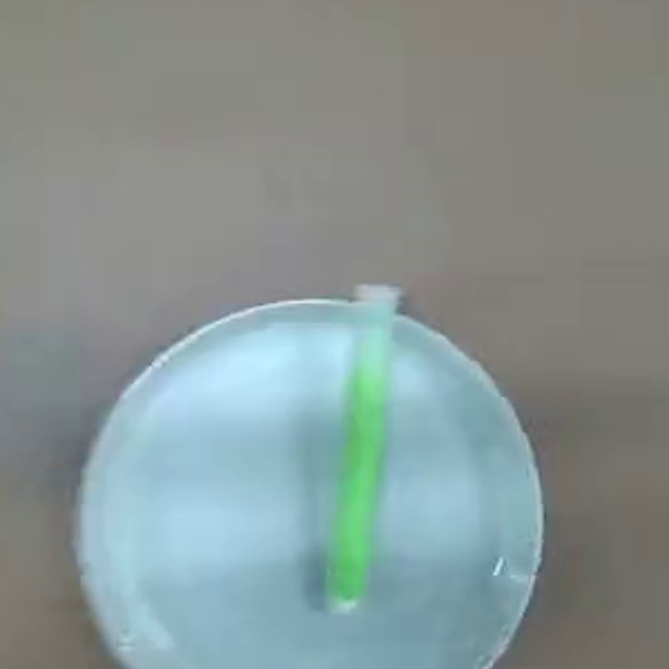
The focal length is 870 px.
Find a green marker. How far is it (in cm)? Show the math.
Pixel: (360, 456)
Endpoints: (344, 608), (380, 287)
Span in pixels = √((380 − 344)² + (608 − 287)²) = 323 px
Physical span ≈ 13.1 cm
Distance from the camera = focal length × physical span ÷ span in pixels = 870 × 13.1 ÷ 323 = 35.3 cm
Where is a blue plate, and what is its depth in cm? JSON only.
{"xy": [206, 545], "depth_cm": 35.5}
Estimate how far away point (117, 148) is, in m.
0.343
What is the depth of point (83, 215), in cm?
34.5
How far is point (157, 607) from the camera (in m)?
0.353
